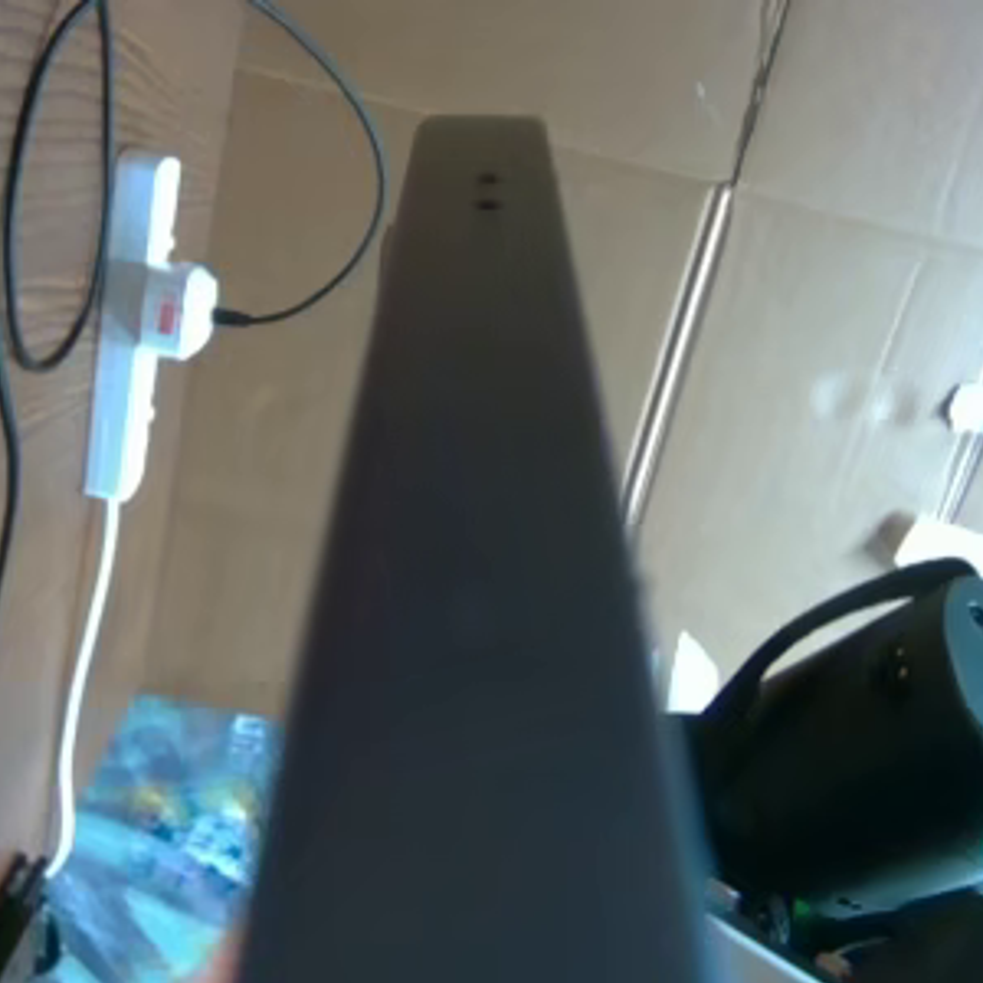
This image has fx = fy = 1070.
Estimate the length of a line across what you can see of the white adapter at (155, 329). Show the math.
Actual size ≈ 19.5 cm
Opposite edges: (143, 476), (171, 160)
Size in pixels = √((171 − 143)² + (476 − 160)²) = 317 px
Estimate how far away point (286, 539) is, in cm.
103.2
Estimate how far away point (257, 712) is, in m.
1.094
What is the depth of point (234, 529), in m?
1.030
